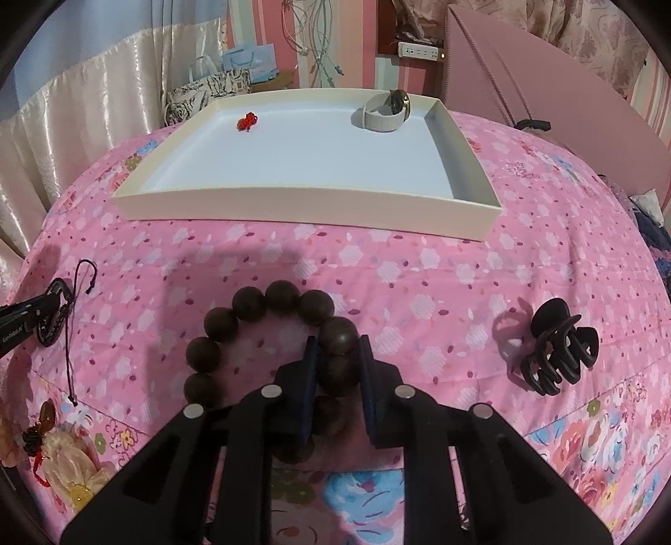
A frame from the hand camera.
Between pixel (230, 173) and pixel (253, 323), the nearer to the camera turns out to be pixel (253, 323).
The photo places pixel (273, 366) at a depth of 0.125 metres.
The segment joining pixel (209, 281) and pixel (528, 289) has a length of 0.219 metres.
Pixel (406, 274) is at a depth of 0.156 metres.
